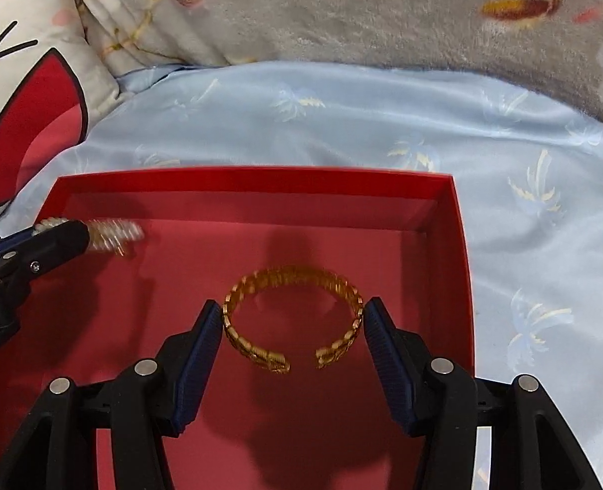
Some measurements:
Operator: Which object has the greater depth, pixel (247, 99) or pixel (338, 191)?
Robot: Pixel (247, 99)
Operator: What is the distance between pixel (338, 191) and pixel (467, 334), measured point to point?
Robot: 8.8 centimeters
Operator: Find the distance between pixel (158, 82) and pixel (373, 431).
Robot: 34.5 centimeters
